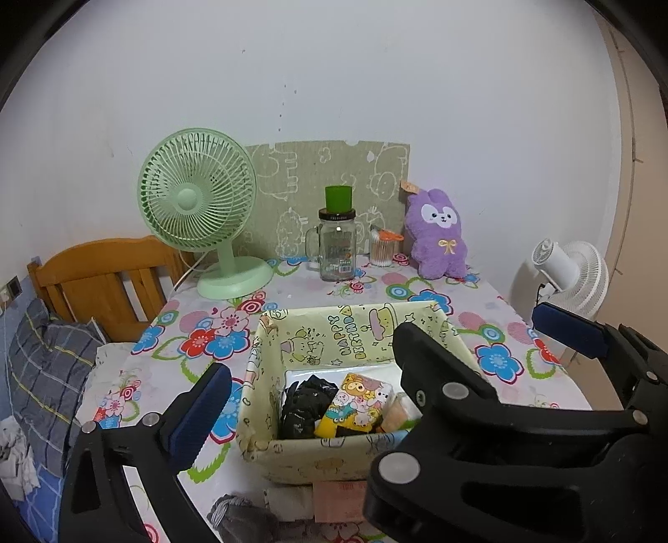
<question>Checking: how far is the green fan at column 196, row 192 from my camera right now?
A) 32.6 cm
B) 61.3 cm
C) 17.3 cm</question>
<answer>A</answer>
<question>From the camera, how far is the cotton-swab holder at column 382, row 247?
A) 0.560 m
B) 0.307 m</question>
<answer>A</answer>
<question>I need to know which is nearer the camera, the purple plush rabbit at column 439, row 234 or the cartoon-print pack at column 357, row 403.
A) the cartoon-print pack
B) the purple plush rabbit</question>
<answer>A</answer>
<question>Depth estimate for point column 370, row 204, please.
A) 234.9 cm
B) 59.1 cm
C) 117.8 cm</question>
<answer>B</answer>
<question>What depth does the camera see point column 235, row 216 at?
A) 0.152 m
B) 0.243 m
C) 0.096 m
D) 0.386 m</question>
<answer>D</answer>
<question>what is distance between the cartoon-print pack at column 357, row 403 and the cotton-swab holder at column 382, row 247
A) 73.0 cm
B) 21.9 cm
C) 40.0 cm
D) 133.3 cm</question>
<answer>C</answer>
